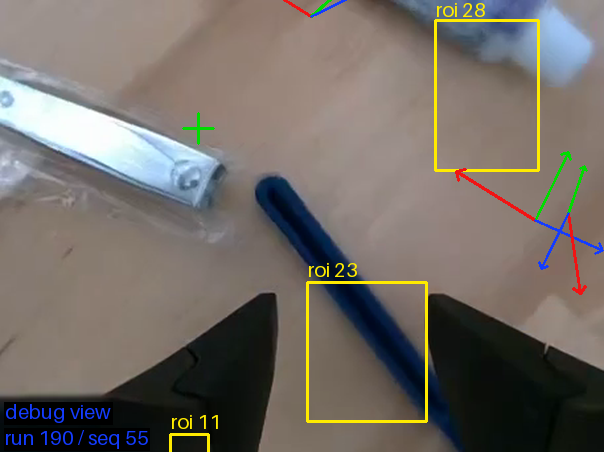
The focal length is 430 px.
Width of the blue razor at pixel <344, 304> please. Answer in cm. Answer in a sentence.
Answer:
The width across the blue razor at pixel <344, 304> works out to 1.0 cm.
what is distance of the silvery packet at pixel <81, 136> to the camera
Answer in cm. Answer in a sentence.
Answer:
Relative to the camera, the silvery packet at pixel <81, 136> sits at a depth of 11.4 cm.
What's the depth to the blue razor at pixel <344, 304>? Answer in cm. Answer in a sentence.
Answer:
Looking through the camera, the blue razor at pixel <344, 304> is about 12.3 cm away.
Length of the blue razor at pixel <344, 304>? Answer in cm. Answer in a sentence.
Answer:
Judging from the image, the blue razor at pixel <344, 304> is about 8.2 cm long.
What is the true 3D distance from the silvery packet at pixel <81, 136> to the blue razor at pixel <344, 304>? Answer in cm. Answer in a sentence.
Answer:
The Euclidean distance from the silvery packet at pixel <81, 136> to the blue razor at pixel <344, 304> measures 8.5 cm.
